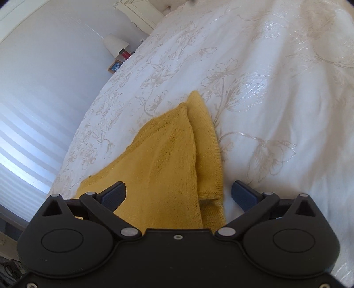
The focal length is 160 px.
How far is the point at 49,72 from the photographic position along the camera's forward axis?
1.093 meters

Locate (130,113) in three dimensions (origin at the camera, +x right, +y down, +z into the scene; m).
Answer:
(-0.106, -0.068, 0.348)

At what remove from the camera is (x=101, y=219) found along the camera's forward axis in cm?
6.2

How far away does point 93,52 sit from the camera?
138.2 centimetres

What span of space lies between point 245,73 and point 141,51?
2.514 ft

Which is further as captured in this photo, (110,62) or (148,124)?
(110,62)

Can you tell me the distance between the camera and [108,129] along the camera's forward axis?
39.9cm

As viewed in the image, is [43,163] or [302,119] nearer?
[302,119]

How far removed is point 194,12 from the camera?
0.494 metres

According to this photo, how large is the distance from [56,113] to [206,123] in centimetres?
155.0

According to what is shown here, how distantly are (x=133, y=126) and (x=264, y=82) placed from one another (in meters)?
0.241

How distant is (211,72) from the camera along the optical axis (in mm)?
231

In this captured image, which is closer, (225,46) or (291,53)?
(291,53)

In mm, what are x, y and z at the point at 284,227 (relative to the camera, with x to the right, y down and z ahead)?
(44, 35, 52)

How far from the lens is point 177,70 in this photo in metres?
0.304

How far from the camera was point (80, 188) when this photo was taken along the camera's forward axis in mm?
361

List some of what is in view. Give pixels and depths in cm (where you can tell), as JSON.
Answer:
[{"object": "bedspread", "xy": [254, 84], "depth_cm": 16.1}, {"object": "blinds", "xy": [26, 155]}]

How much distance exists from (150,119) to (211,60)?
5.69 inches
